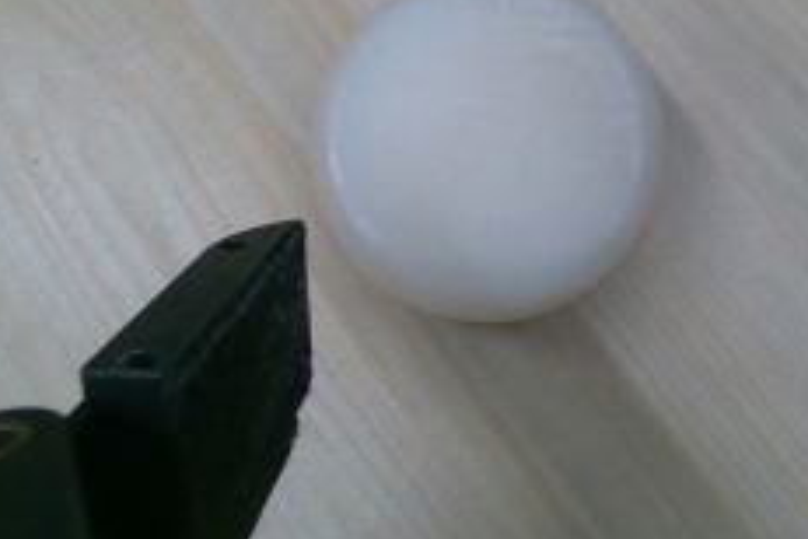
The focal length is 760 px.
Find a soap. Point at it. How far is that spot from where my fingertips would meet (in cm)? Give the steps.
Where the fingertips would meet: pixel (559, 253), depth ≈ 11.2 cm
Soap: pixel (491, 141), depth ≈ 13.6 cm
Ahead = object depth - fingertip depth = 13.6 - 11.2 = 2.4 cm
Right of the fingertips ≈ -1.0 cm
Down from the fingertips ≈ -1.9 cm
Straight-line distance = sqrt(ahead^2 + right^2 + down^2) = sqrt(2.4^2 + (-1.0)^2 + (-1.9)^2) = 3.2 cm
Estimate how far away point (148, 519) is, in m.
0.067
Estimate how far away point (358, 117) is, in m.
0.136
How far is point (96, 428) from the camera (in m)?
0.064
